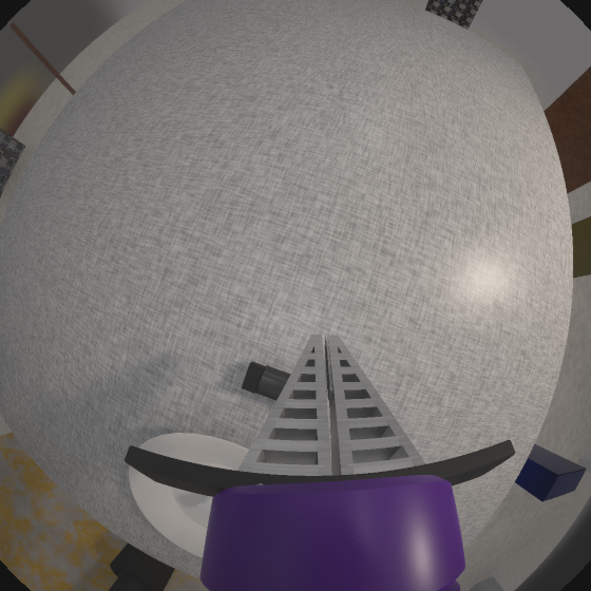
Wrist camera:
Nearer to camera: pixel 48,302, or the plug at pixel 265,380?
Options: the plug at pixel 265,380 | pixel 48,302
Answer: the plug at pixel 265,380
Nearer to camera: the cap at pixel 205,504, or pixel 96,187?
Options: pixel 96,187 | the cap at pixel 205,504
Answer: the cap at pixel 205,504
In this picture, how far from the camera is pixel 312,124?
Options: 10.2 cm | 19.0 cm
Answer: 19.0 cm
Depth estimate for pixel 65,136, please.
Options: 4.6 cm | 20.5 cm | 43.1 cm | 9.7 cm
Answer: 20.5 cm
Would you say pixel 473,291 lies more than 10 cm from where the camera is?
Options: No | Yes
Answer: Yes
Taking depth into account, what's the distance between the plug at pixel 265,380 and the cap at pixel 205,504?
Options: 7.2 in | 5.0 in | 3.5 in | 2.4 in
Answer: 5.0 in
